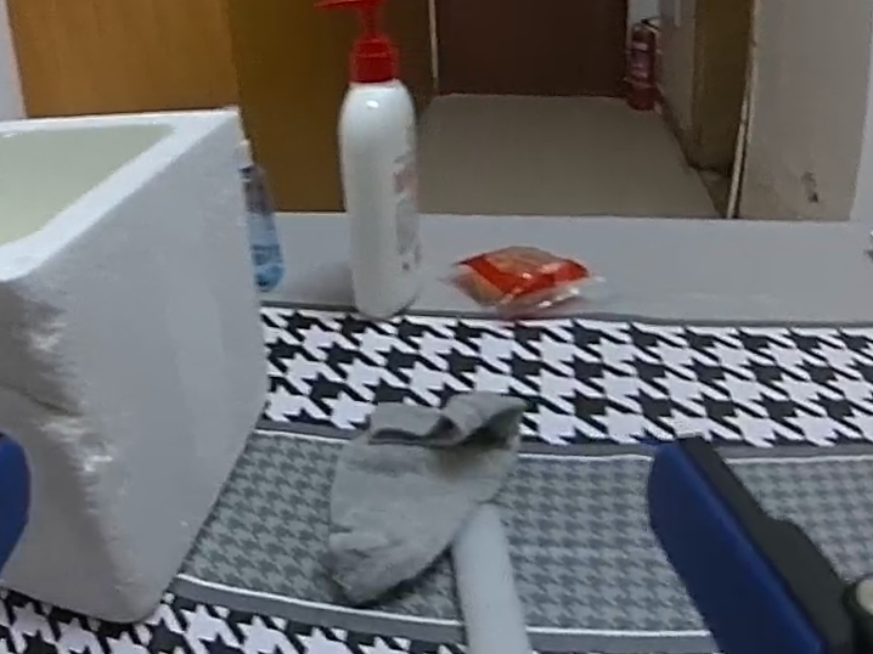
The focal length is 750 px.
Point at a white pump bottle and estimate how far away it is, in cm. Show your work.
Position in the image: (379, 199)
Edge pixels: (339, 159), (415, 150)
Apparent size = sqrt((415 - 339)^2 + (159 - 150)^2) = 77 px
True size ≈ 4.7 cm
Distance = focal length * true size / apparent size = 750 * 4.7 / 77 = 45.8 cm
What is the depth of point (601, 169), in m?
2.796
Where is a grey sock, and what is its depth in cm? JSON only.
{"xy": [416, 497], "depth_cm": 30.8}
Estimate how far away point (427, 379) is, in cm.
40.9
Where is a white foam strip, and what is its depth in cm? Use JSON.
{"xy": [501, 625], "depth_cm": 24.2}
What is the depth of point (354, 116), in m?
0.433
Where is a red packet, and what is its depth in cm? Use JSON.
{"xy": [525, 275], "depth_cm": 46.4}
